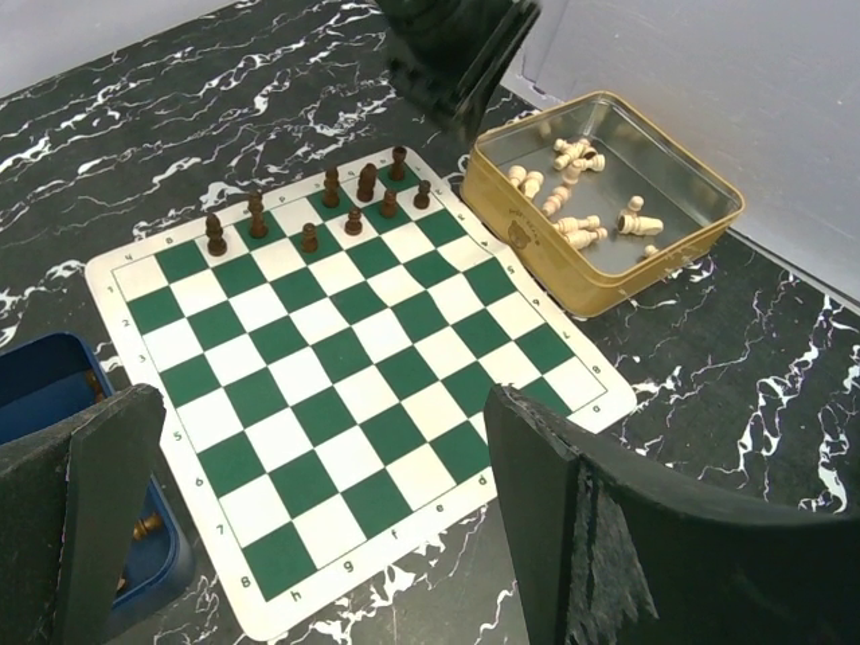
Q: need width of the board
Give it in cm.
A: 33.2
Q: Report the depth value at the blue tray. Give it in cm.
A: 41.2
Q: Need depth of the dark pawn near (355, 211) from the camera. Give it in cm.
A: 51.0
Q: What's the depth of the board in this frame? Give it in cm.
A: 45.6
